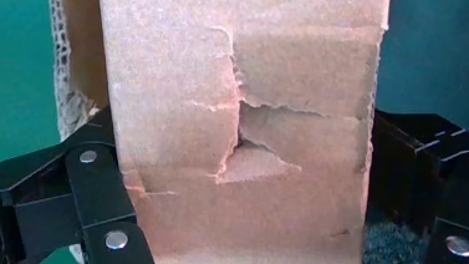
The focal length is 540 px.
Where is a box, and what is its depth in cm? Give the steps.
Pixel: (244, 15)
Edges: (111, 103), (376, 77)
Size in pixels = √((376 - 111)² + (103 - 77)²) = 266 px
Real size ≈ 5.6 cm
Distance from the camera = focal length × real size / size in pixels = 540 × 5.6 / 266 = 11.4 cm
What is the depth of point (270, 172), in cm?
12.2
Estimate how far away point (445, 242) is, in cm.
9.5
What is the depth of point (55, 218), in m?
0.119
